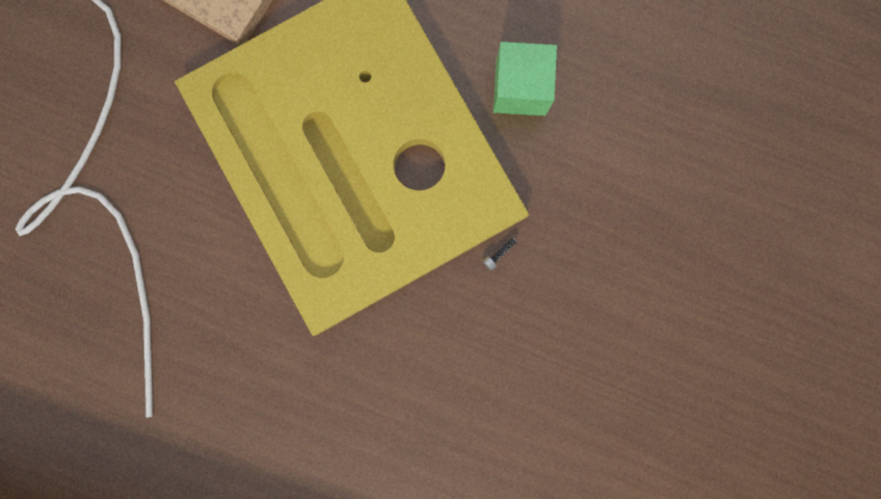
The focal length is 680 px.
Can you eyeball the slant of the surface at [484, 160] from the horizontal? about 0°
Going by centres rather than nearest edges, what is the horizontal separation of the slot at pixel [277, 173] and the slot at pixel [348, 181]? about 3.7 centimeters
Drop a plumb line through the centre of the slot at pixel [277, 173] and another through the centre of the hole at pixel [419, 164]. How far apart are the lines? about 7.3 centimeters
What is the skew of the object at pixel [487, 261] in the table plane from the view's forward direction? about 49°
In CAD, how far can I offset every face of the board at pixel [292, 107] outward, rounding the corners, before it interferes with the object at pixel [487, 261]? about 0.6 centimeters
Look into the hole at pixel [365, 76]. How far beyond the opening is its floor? about 1.2 centimeters
